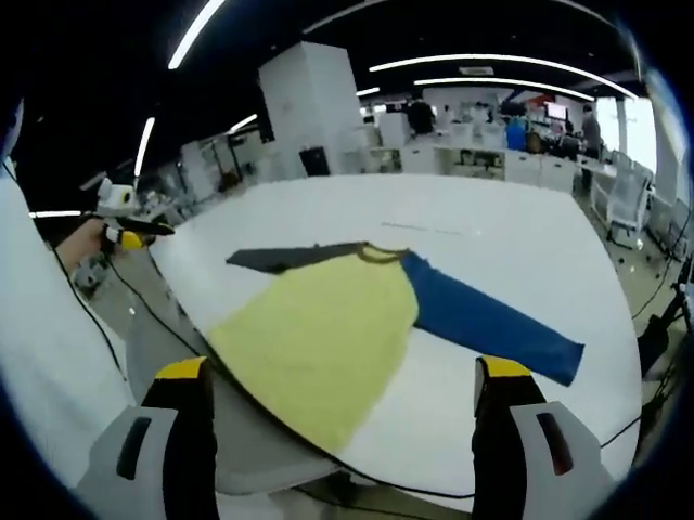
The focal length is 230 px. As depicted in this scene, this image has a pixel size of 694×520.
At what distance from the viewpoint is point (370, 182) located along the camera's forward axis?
45.33 inches

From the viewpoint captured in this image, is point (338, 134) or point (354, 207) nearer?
point (354, 207)

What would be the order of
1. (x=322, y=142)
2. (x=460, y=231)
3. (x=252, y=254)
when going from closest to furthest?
(x=460, y=231) → (x=252, y=254) → (x=322, y=142)

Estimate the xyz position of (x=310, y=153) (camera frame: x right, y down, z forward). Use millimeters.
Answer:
(-413, -1387, 2725)

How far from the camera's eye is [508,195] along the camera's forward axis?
2.359ft

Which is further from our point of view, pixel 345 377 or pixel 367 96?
pixel 367 96

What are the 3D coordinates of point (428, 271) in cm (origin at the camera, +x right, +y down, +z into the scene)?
(17.8, 2.2, 45.5)

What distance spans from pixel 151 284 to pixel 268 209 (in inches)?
27.63

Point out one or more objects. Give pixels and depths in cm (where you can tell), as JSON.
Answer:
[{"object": "dark grey sleeve", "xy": [287, 257], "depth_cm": 63.9}, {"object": "black cable", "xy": [150, 311]}, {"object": "blue sleeve", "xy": [493, 330], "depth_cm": 29.6}]

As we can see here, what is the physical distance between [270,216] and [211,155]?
729.5 cm

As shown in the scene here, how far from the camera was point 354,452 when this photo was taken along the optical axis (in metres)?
0.204

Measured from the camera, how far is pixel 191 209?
5400 millimetres

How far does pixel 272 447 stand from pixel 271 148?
397.0 centimetres

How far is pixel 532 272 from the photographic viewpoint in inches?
14.54

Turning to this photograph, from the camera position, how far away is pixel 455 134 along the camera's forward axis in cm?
192.3

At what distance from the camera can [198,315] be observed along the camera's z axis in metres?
0.493

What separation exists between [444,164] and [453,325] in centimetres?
277.3

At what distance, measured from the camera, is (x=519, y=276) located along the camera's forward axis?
0.375m
